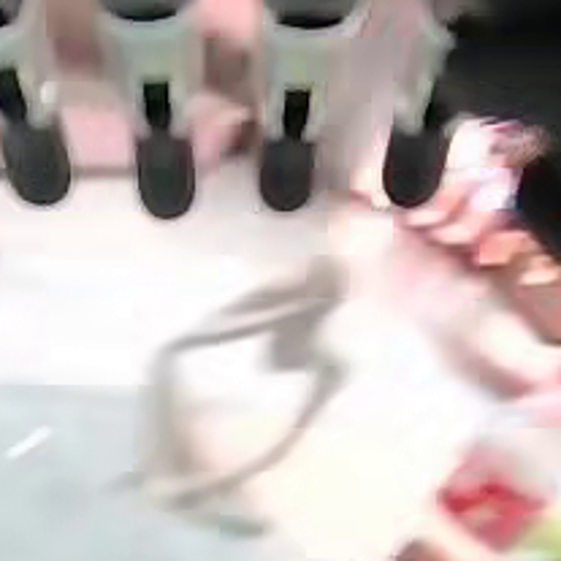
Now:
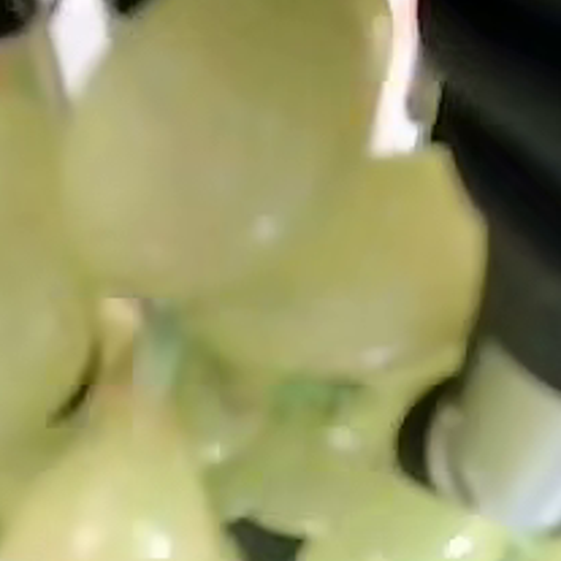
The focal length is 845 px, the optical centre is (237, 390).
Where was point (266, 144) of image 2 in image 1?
out of view
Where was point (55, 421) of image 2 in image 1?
out of view
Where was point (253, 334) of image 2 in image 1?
out of view
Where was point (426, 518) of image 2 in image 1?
out of view
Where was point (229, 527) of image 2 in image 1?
out of view
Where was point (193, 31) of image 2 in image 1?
out of view
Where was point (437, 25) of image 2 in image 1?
on the gripper
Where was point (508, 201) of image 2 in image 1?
on the gripper
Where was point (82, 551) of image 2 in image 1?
out of view
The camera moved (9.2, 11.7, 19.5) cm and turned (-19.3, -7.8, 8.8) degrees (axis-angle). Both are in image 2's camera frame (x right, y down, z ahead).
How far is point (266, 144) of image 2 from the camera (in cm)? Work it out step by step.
Match in image 1: out of view, so can't triangulate
Depth by eye ~ 7.4 cm
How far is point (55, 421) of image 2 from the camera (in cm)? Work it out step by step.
Match in image 1: out of view, so can't triangulate
Depth by eye ~ 9.2 cm
